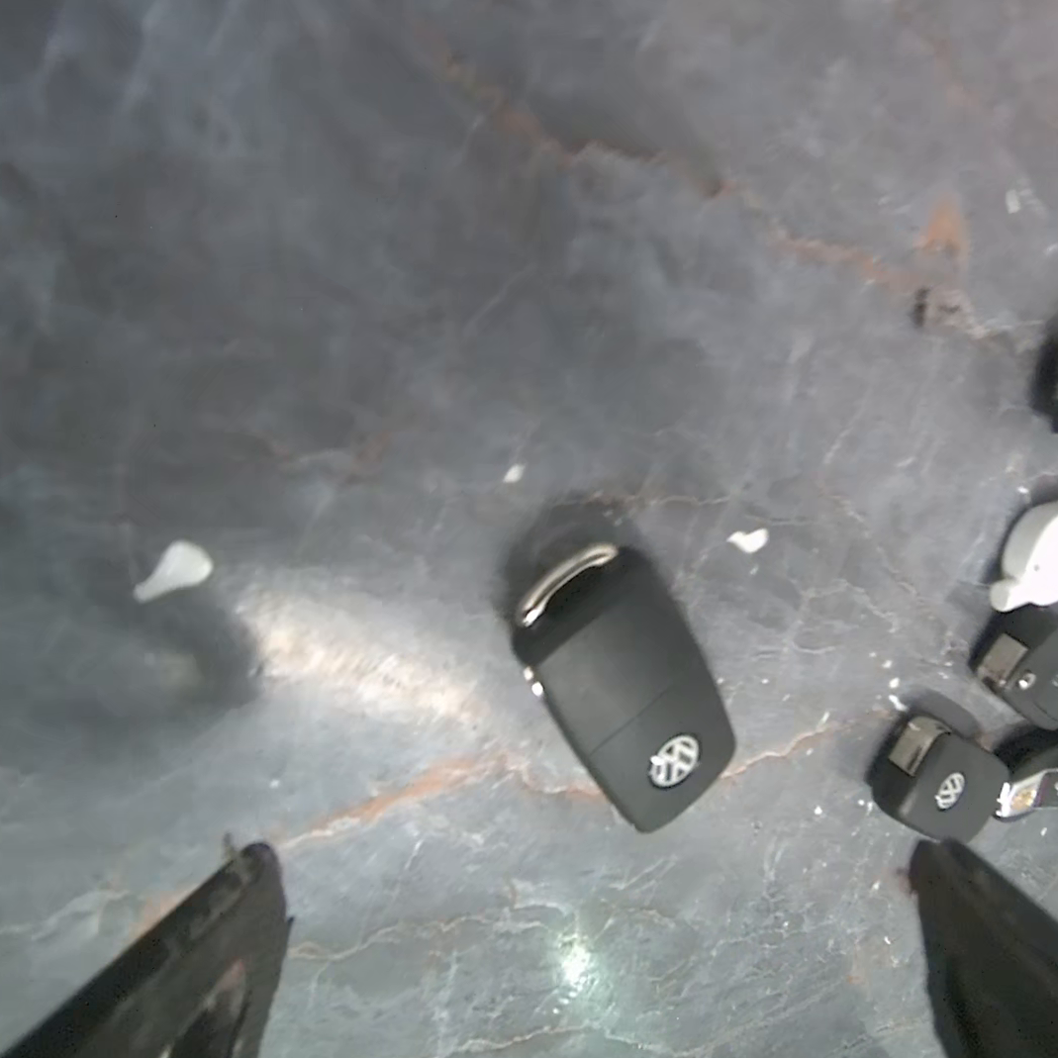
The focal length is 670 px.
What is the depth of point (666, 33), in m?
0.11
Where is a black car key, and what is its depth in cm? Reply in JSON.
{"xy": [607, 649], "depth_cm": 12.7}
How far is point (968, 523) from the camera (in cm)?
20.2
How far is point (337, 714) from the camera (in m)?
0.12
